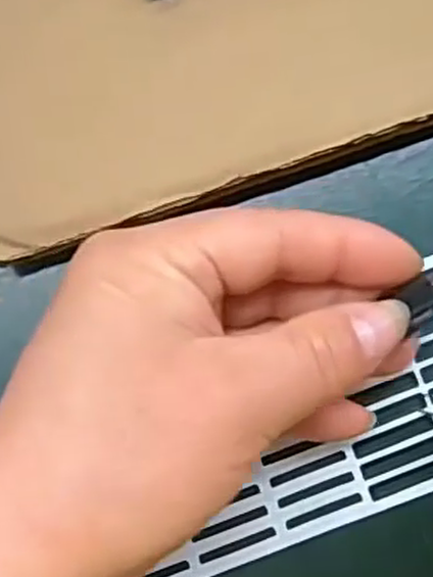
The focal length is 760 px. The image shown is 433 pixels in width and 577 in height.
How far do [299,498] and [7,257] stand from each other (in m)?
0.113

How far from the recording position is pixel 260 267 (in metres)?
0.181

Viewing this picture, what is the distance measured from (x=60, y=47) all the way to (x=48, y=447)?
12.4cm

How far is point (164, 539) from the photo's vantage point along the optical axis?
0.506 feet

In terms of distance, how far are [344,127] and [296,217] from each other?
0.052 m

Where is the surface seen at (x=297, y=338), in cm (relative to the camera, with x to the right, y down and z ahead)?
(1.9, 1.2, 17.2)

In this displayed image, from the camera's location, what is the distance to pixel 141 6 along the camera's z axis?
22.7 cm

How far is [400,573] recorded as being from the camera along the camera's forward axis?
0.231m

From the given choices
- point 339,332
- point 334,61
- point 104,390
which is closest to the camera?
point 104,390

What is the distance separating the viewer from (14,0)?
0.226 m

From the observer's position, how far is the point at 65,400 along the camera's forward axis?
156mm

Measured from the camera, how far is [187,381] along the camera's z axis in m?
0.157

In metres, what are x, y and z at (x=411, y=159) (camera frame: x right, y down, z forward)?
(0.060, -0.039, 0.234)

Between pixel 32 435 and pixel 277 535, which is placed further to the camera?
pixel 277 535

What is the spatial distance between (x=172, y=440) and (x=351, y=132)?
0.114m

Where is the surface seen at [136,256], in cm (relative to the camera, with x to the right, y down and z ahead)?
(-1.8, -0.7, 16.8)

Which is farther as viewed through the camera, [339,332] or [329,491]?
[329,491]

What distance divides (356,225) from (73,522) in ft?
0.318

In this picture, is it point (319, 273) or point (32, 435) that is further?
point (319, 273)

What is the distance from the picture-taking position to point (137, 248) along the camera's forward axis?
0.170 m

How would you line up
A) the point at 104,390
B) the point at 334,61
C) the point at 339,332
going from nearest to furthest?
the point at 104,390, the point at 339,332, the point at 334,61

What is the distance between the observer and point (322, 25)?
226mm
